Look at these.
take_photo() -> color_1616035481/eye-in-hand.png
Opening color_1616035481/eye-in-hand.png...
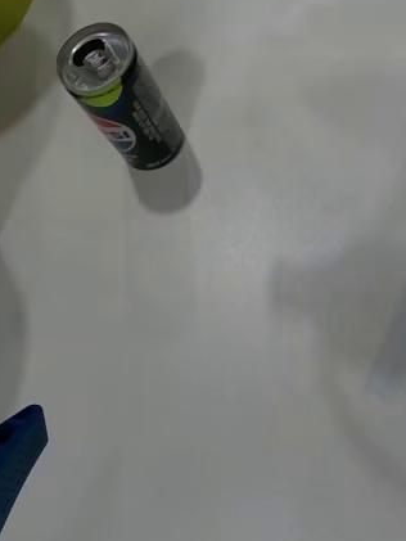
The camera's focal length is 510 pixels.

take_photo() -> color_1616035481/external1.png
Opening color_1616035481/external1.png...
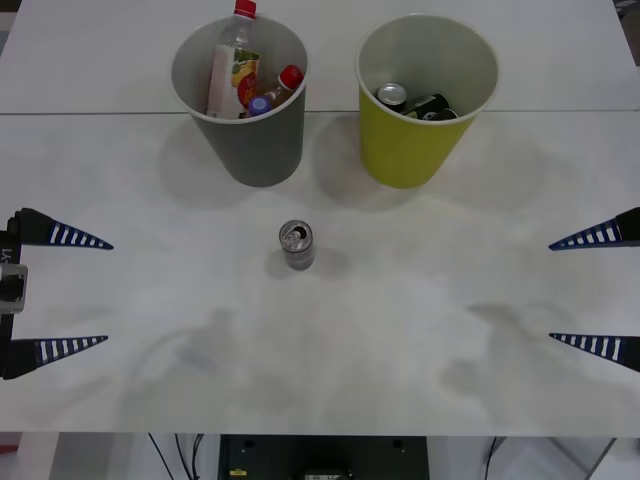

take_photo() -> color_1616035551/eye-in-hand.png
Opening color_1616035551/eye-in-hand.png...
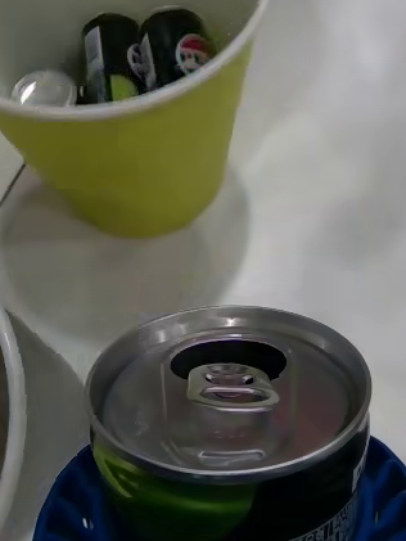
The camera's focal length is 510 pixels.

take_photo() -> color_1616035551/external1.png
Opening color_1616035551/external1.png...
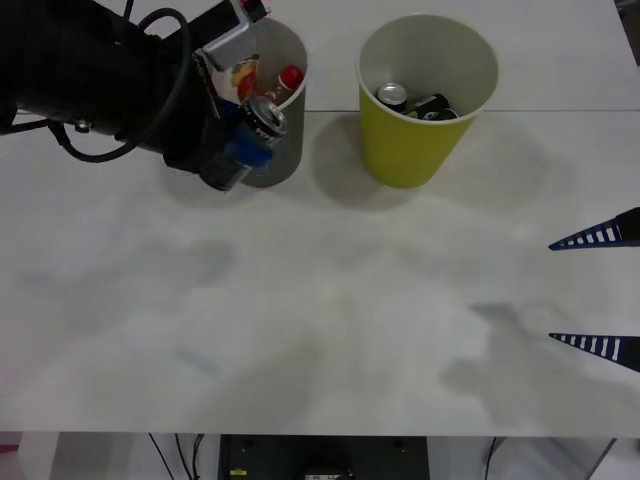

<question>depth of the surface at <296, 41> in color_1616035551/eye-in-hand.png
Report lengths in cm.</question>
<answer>Depth: 51.9cm.</answer>
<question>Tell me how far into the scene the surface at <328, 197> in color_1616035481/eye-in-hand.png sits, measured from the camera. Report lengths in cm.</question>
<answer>Maybe 35.9cm.</answer>
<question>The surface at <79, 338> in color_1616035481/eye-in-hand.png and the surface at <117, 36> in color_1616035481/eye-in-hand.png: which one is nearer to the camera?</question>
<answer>Going with the surface at <117, 36> in color_1616035481/eye-in-hand.png.</answer>
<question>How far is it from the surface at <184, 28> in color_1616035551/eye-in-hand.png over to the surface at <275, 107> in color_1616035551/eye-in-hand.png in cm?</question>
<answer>I'd say 14.1cm.</answer>
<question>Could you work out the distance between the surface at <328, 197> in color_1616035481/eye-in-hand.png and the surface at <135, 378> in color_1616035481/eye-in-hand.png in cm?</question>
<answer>They're about 18.8cm apart.</answer>
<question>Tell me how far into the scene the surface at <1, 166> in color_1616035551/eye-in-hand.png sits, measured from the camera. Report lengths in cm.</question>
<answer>The surface at <1, 166> in color_1616035551/eye-in-hand.png sits about 48.3cm away.</answer>
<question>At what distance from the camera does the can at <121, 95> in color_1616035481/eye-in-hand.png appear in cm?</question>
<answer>Approximately 32.3cm.</answer>
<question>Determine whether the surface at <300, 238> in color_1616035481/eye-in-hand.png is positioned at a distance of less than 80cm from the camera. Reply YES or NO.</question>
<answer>YES.</answer>
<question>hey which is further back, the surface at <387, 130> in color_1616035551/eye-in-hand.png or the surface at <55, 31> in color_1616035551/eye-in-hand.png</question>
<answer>Looks like the surface at <387, 130> in color_1616035551/eye-in-hand.png.</answer>
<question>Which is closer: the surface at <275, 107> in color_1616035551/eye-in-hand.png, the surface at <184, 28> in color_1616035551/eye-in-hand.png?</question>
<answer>the surface at <184, 28> in color_1616035551/eye-in-hand.png</answer>
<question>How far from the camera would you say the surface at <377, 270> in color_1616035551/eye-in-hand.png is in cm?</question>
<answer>Close to 44.5cm.</answer>
